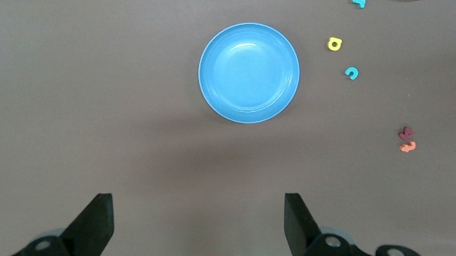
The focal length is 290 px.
delta to the blue plate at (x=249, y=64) (gripper frame) = Right 73 millimeters; up 76 millimeters; forward 426 millimeters
